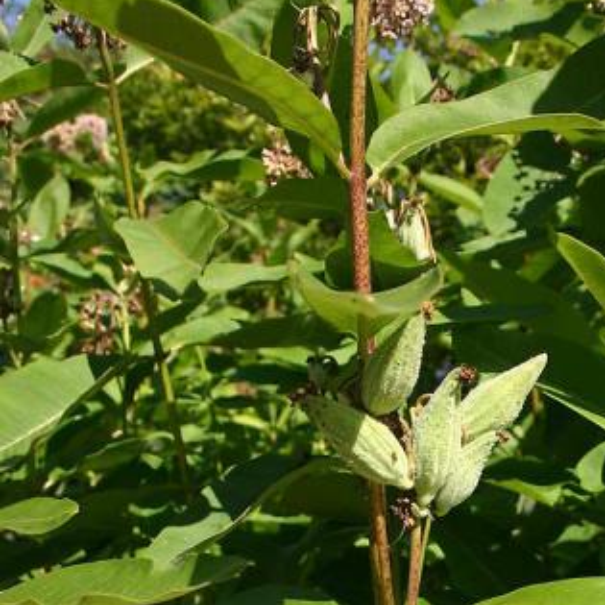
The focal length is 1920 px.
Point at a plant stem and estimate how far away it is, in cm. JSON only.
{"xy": [143, 285], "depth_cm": 130.5}
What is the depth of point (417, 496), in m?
0.945
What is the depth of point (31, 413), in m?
1.213
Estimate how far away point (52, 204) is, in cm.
174.2
